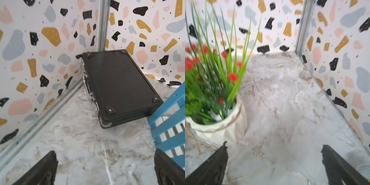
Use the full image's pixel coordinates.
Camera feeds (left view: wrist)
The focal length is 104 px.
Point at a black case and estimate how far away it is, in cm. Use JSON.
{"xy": [119, 89], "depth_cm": 32.7}
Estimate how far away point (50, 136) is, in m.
0.282
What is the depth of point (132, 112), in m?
0.289
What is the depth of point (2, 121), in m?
0.275
